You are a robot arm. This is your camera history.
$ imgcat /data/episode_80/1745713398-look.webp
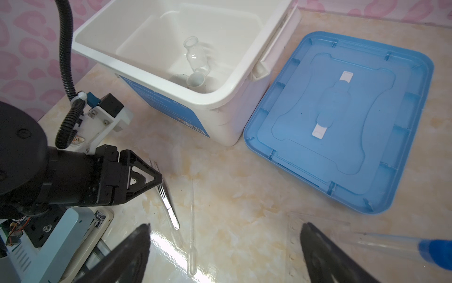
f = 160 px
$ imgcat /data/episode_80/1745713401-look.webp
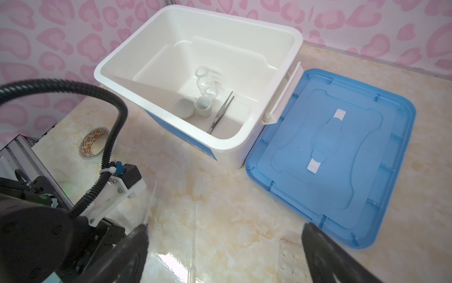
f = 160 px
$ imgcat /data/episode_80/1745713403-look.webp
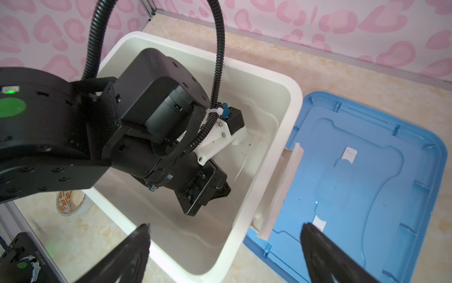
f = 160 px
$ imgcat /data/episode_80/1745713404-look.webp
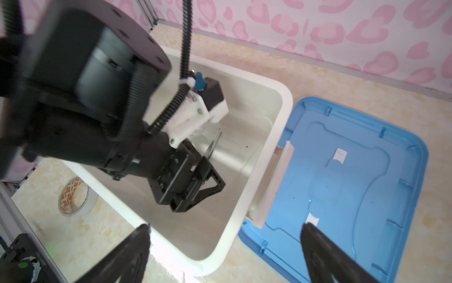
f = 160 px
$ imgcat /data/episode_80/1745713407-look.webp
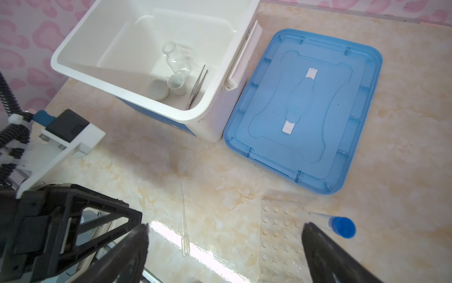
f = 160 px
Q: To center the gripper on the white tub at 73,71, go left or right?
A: Aligning the TCP with the white tub at 73,71 requires a shift to the left.
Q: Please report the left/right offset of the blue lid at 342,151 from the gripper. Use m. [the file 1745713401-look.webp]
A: The arm's lateral step to align the jaws with the blue lid at 342,151 is 0.249 m right.
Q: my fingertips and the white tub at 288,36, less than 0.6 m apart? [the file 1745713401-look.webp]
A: Yes
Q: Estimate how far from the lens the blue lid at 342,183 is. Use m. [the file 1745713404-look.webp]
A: Seen from the camera, the blue lid at 342,183 lies at a depth of 0.305 m.
